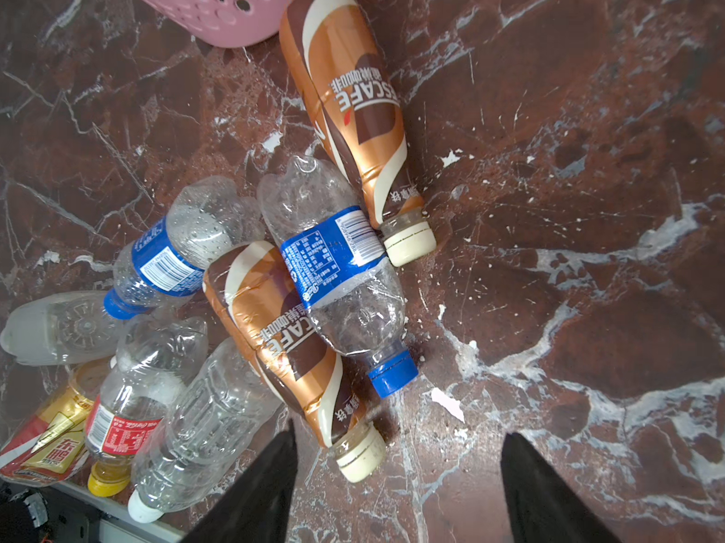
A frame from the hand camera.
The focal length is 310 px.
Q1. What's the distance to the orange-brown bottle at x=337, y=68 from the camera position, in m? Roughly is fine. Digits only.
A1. 0.18

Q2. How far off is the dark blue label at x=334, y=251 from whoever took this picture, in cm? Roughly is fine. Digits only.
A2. 20

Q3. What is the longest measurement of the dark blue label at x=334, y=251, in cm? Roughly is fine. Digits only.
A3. 6

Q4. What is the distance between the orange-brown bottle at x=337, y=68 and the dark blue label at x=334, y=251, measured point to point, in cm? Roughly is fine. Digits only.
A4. 10

